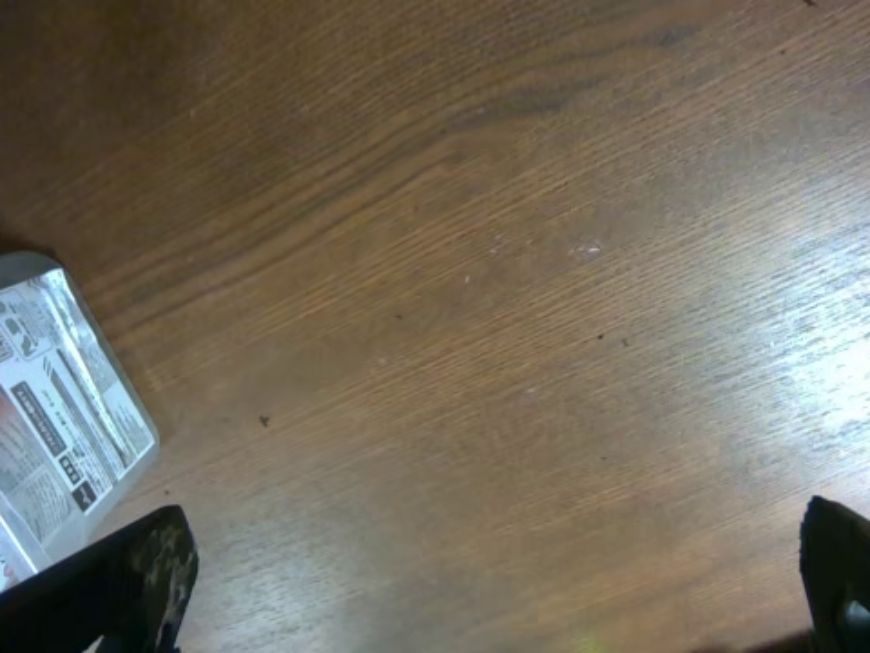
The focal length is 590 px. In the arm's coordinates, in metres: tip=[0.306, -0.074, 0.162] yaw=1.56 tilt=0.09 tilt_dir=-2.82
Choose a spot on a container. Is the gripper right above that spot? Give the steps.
Container: at (28, 427)
Where the gripper would land: (489, 272)
Error right in the image ≈ -0.164 m
Error up in the image ≈ -0.041 m
Image right, in the arm's axes = (cos(yaw), sin(yaw)) = (cos(1.56), sin(1.56)) = (0.011, 1.000)
Image up, in the arm's axes = (-sin(yaw), cos(yaw)) = (-1.000, 0.011)
Move = error right × image right + error up × image up = -0.164 × (0.011, 1.000) + (-0.041) × (-1.000, 0.011) = (0.039, -0.164) m
New position = tip + move = (0.306, -0.074) + (0.039, -0.164) = (0.345, -0.238) m
Length of the move = √(0.039² + (-0.164)²) = 0.169 m
Lined up (within 0.02 m)? 0.169 ≥ 0.02, so no
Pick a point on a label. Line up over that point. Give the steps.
Label: at (87, 434)
Where the gripper would land: (489, 272)
Error right in the image ≈ -0.157 m
Error up in the image ≈ -0.055 m
Image right, in the arm's axes = (cos(yaw), sin(yaw)) = (cos(1.56), sin(1.56)) = (0.011, 1.000)
Image up, in the arm's axes = (-sin(yaw), cos(yaw)) = (-1.000, 0.011)
Move = error right × image right + error up × image up = -0.157 × (0.011, 1.000) + (-0.055) × (-1.000, 0.011) = (0.053, -0.158) m
New position = tip + move = (0.306, -0.074) + (0.053, -0.158) = (0.359, -0.232) m
Length of the move = √(0.053² + (-0.158)²) = 0.167 m
Lined up to begin with (within 0.02 m)? 0.167 ≥ 0.02, so no
